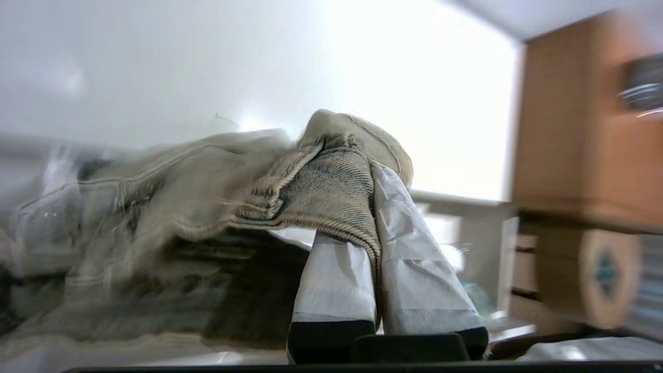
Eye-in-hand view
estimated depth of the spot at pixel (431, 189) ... 25 inches
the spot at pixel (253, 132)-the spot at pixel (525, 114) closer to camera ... the spot at pixel (253, 132)
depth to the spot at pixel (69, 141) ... 14 inches
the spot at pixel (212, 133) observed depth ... 17 inches
